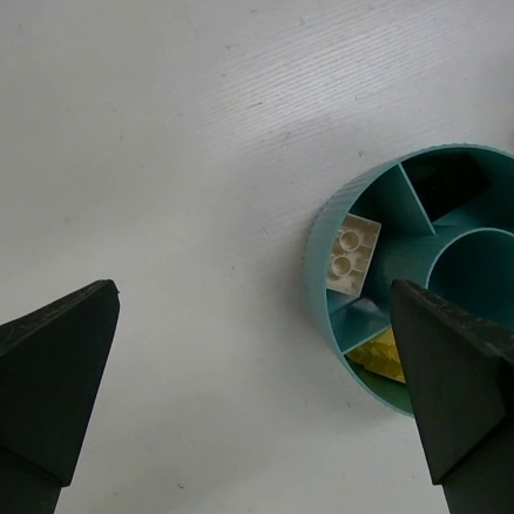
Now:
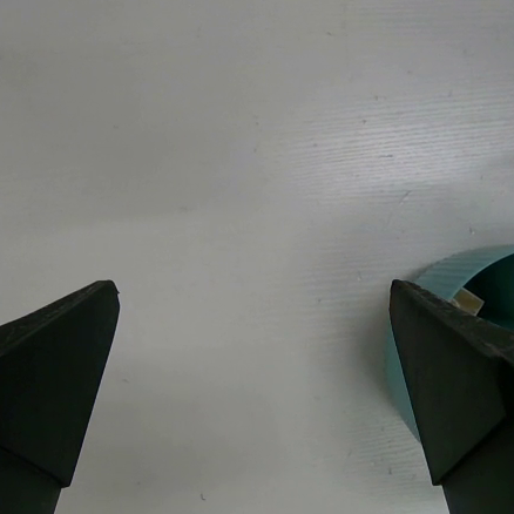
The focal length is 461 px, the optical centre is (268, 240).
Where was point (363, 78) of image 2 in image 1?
[208, 30]
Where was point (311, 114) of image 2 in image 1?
[167, 84]
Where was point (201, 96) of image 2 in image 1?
[47, 99]
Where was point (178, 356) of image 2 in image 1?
[113, 364]
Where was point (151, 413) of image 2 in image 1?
[105, 426]
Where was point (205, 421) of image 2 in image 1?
[160, 417]
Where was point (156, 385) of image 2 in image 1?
[100, 398]
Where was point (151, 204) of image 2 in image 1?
[34, 225]
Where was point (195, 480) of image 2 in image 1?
[168, 473]
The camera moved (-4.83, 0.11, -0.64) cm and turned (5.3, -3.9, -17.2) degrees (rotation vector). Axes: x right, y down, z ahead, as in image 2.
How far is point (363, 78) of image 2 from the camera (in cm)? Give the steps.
In image 1: (208, 30)
Lens distortion: small
Without the rotation = (208, 30) rotated by (-5.3, 3.9, 17.2) degrees = (297, 76)
Shift in x = 297 − 363 = -66 px
Pixels from centre = 297 − 268 = 29 px
Depth = (focal length × move right − pixels from centre × move ahead) / shift = (461 × (-4.83) − 29 × (-0.64)) / (-66) = (-2226.63 − (-18.56)) / (-66) = -2208.07 / (-66) = 33.5 cm
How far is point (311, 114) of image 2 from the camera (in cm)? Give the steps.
In image 1: (167, 84)
Lens distortion: small
Without the rotation = (167, 84) rotated by (-5.3, 3.9, 17.2) degrees = (244, 114)
Shift in x = 244 − 311 = -67 px
Pixels from centre = 244 − 268 = -24 px
Depth = (focal length × move right − pixels from centre × move ahead) / shift = (461 × (-4.83) − (-24) × (-0.64)) / (-67) = (-2226.63 − 15.36) / (-67) = -2241.99 / (-67) = 33.5 cm
